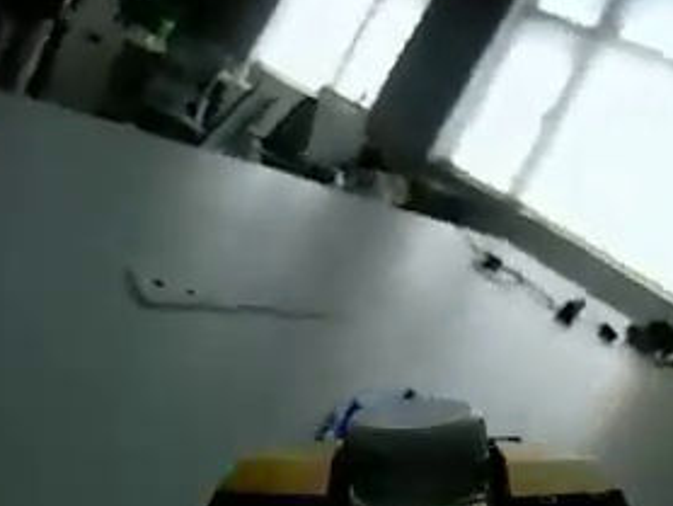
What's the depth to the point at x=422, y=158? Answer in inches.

119.5 inches.

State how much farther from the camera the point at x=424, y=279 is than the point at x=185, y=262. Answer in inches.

15.6 inches.

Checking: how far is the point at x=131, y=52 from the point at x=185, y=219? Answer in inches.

111.7 inches.

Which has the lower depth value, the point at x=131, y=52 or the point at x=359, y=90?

The point at x=131, y=52.

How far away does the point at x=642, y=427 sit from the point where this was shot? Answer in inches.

26.6 inches.

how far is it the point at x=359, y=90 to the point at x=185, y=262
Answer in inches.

125.2 inches.

